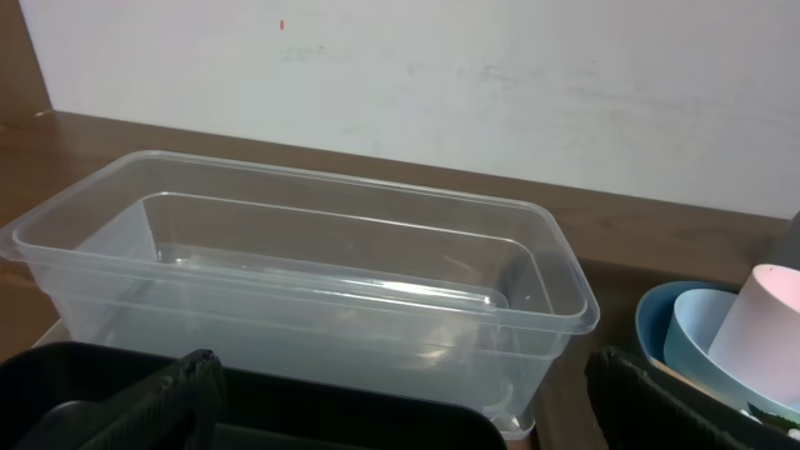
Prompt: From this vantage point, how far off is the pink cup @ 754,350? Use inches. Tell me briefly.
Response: 11.0 in, roughly.

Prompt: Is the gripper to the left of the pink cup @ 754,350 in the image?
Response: yes

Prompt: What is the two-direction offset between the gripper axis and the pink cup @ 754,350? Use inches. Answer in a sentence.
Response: Shift 9.7 in right and 5.1 in down.

